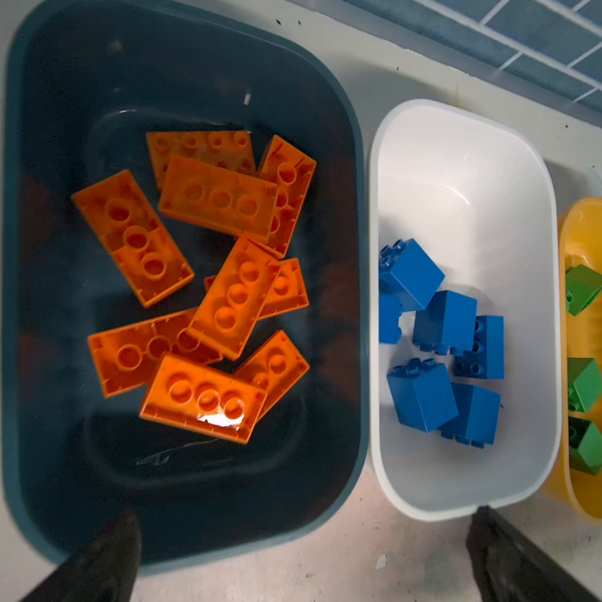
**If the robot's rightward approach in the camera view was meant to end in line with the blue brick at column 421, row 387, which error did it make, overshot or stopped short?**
stopped short

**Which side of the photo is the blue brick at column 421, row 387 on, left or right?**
right

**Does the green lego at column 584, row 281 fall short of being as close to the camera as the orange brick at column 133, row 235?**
yes

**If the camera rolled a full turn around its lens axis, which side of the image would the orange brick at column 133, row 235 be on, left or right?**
left

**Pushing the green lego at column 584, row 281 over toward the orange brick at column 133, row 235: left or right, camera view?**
left

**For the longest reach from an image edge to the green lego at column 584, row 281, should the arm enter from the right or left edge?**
left

